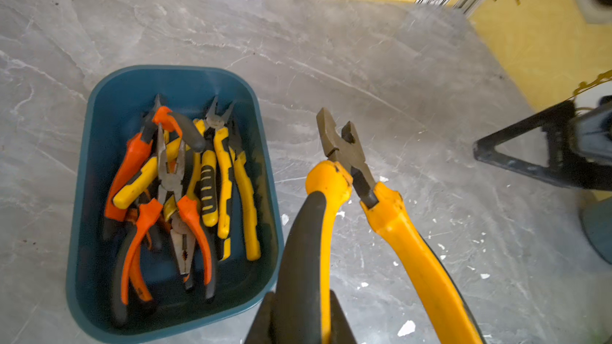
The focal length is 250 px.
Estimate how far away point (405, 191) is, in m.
0.38
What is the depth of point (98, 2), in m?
0.36
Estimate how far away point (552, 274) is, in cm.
38.7
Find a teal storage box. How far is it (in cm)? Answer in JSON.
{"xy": [122, 96], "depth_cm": 26.8}
